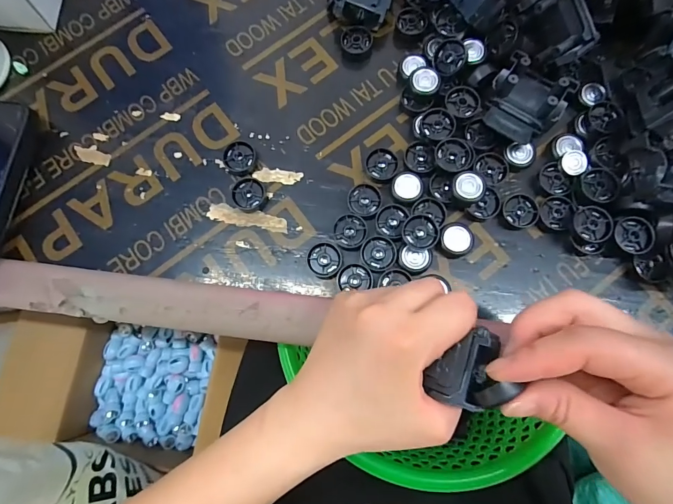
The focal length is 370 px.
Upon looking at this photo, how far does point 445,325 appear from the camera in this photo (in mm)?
181

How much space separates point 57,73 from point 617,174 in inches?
16.92

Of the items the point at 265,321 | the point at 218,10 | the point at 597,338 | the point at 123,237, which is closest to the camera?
the point at 597,338

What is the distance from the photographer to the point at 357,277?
0.257m

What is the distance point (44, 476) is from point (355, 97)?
572 mm

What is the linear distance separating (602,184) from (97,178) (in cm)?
36.0

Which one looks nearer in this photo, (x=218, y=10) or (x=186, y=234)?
(x=186, y=234)

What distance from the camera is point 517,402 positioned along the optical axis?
0.552ft

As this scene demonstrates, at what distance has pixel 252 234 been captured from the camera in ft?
0.891

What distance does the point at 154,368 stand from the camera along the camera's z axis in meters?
0.837

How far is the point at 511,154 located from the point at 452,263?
0.090 m

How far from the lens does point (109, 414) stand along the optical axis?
81.8 centimetres

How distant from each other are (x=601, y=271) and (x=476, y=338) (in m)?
0.136

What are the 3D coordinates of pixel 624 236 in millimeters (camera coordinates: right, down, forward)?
(189, -10, 246)

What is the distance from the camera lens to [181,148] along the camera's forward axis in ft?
0.939

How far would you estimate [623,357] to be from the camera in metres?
0.155

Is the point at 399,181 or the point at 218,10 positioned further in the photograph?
the point at 218,10

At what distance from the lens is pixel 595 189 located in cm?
25.0

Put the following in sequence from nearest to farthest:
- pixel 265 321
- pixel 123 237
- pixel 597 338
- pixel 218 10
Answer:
pixel 597 338, pixel 265 321, pixel 123 237, pixel 218 10

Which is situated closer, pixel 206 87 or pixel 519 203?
pixel 519 203

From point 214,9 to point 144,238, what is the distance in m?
0.200

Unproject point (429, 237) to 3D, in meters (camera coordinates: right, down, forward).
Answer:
(0.063, -0.010, 0.251)

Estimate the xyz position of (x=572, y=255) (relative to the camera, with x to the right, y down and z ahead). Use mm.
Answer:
(165, 3, 261)
